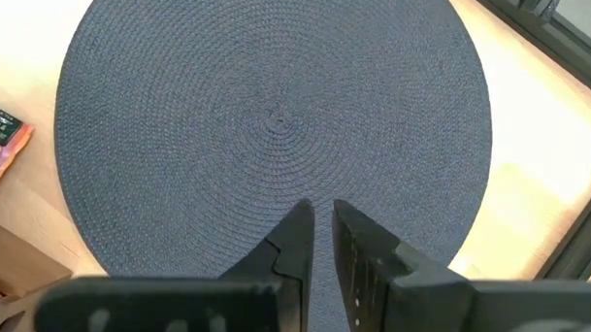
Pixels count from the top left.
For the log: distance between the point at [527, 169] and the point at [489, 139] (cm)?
4.3

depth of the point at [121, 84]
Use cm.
26.7

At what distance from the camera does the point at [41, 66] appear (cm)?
26.6

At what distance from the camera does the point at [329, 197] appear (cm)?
26.8

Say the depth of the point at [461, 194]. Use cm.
27.3

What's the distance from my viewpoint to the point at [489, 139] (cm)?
27.7

